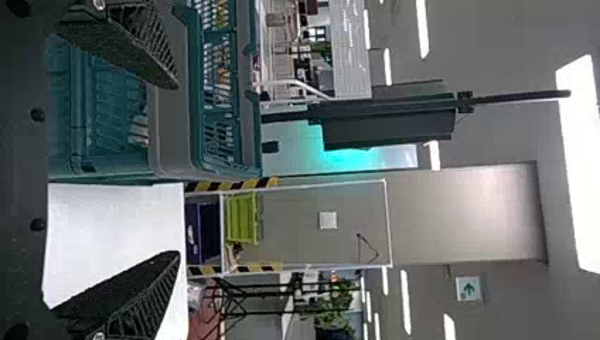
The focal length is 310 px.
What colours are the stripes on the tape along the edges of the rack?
The stripes are yellow and black.
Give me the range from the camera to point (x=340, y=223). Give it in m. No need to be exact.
2.3 m
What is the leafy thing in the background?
A plant
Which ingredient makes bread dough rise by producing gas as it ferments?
Yeast
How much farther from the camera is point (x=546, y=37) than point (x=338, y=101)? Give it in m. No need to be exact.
0.5 m
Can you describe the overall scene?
This is a sideways view of a bright indoor space, with a gripper's two dark textured fingers at the edge. Slatted plastic baskets sit close to the camera beside a plain flat surface. Further back are a rack holding crates, some greenery and long ceiling lights.
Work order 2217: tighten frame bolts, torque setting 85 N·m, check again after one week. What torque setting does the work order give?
85 N·m
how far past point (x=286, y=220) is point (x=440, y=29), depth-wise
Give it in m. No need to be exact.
1.6 m
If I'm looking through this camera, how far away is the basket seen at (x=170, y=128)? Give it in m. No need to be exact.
0.3 m
